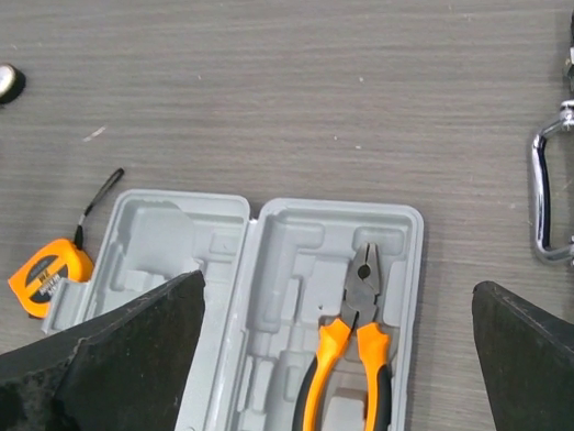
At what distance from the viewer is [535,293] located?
294 millimetres

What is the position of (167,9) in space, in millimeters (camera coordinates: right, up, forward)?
(-119, 208, 506)

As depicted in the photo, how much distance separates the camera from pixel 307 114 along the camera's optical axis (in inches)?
15.88

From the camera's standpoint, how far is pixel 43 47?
1.788 feet

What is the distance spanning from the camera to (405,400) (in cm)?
28.0

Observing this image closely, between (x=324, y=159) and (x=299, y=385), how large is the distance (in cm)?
17.3

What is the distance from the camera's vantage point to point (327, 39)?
0.425 metres

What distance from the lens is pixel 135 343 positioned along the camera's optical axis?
10.7cm

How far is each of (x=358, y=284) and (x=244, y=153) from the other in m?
0.160

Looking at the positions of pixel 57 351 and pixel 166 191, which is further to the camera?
pixel 166 191

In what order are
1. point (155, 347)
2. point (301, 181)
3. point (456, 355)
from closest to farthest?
point (155, 347) < point (456, 355) < point (301, 181)

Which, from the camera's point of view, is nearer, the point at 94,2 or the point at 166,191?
the point at 166,191

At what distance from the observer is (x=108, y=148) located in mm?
462

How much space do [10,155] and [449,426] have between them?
0.470m

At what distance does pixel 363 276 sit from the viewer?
0.320 meters

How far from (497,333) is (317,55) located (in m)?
0.350

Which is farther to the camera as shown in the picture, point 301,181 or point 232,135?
point 232,135

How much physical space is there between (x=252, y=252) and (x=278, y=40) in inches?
8.14

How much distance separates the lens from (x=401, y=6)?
0.412m

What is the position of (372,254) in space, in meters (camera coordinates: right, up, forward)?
(0.059, -0.027, 0.320)

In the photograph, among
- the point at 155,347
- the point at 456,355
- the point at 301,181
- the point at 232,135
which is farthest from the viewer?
the point at 232,135

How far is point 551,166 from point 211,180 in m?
0.267

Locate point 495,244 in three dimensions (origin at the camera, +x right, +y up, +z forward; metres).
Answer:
(0.145, -0.020, 0.313)
